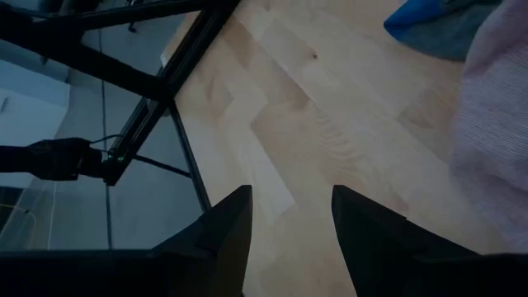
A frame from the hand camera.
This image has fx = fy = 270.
**How far must the end effector move forward until its tips are level with the pink garment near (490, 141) (millimeters)? A rough figure will do. Just the number.**
87

**Relative to the hand, does the pink garment fall on the left or right?**
right

